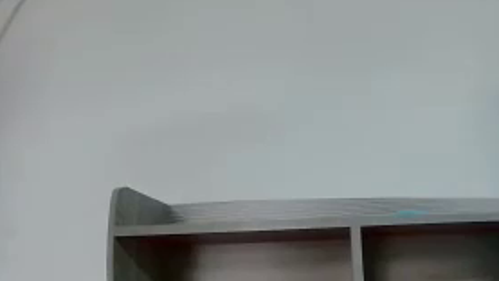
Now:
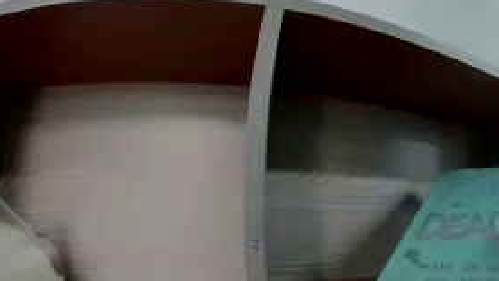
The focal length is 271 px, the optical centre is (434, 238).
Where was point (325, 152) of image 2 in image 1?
[395, 273]
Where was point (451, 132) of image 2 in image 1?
[486, 238]
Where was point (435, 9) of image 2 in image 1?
[460, 143]
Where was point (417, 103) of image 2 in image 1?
[455, 230]
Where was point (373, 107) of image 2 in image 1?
[426, 235]
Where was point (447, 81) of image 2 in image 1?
[470, 224]
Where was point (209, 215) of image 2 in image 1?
out of view
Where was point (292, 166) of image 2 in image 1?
out of view
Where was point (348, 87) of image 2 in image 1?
[407, 233]
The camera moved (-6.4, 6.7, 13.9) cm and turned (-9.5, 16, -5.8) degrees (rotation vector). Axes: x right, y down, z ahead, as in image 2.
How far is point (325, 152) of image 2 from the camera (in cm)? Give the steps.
In image 1: (395, 273)
Lens distortion: too large to triangulate
Depth ≈ 27.1 cm
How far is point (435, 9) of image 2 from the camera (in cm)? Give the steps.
In image 1: (460, 143)
Lens distortion: too large to triangulate
Depth ≈ 32.5 cm
